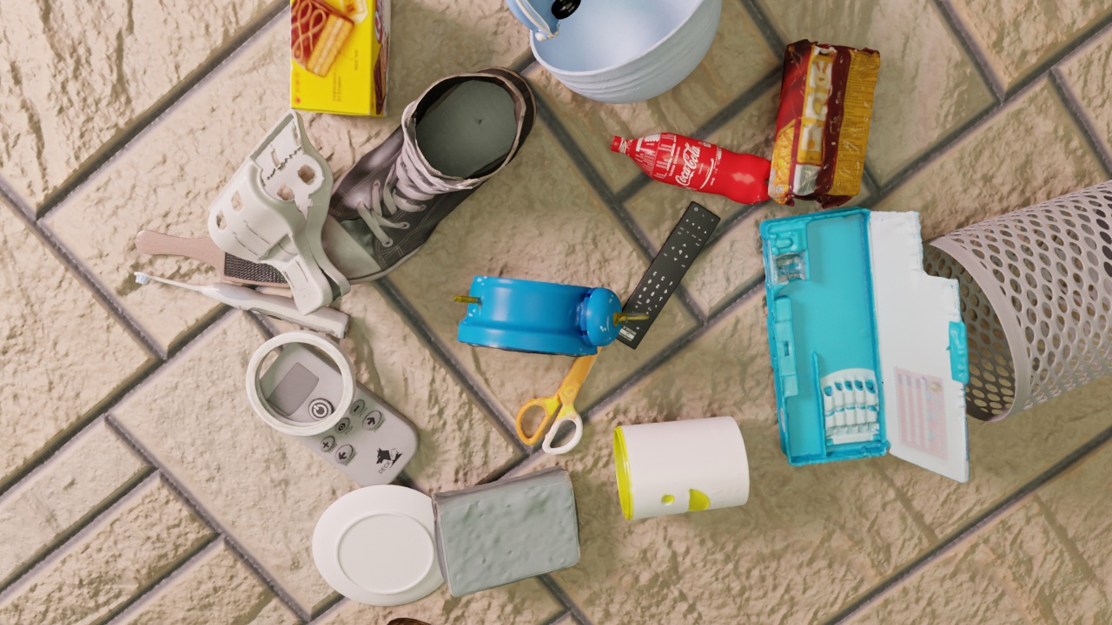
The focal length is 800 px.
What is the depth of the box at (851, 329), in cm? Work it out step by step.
Opposite edges: (863, 208), (863, 458)
True span parallel to the image plane ≈ 21.6 cm
Apparent span = 458 − 208 = 250 px
Depth = focal length × true span / apparent span = 800 × 21.6 / 250 = 69.1 cm
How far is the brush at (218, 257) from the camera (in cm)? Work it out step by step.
Opposite edges: (136, 234), (287, 281)
True span parallel to the image plane ≈ 13.6 cm
Apparent span = √((287 − 136)² + (281 − 234)²) = 158 px
Depth = focal length × true span / apparent span = 800 × 13.6 / 158 = 68.9 cm
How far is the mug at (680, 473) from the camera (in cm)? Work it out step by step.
Opposite edges: (615, 472), (747, 457)
True span parallel to the image plane ≈ 11.9 cm
Apparent span = √((747 − 615)² + (472 − 457)²) = 133 px
Depth = focal length × true span / apparent span = 800 × 11.9 / 133 = 71.6 cm
